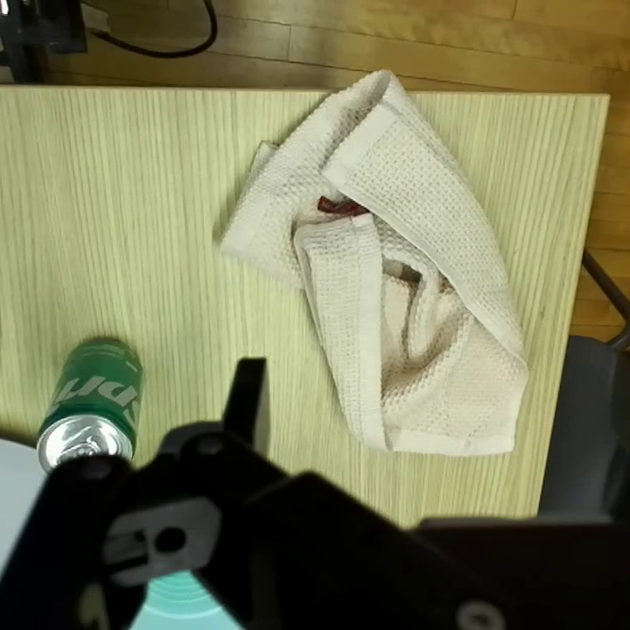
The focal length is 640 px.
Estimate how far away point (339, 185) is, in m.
0.437
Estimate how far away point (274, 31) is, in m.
1.200
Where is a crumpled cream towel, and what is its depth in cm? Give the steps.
Pixel: (446, 201)
Edges: (321, 343), (489, 224)
Apparent size = √((489 − 321)² + (343 − 224)²) = 206 px
Actual size ≈ 15.6 cm
Distance from the camera = focal length × actual size ÷ apparent size = 640 × 15.6 ÷ 206 = 48.5 cm
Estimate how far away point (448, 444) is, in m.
0.571
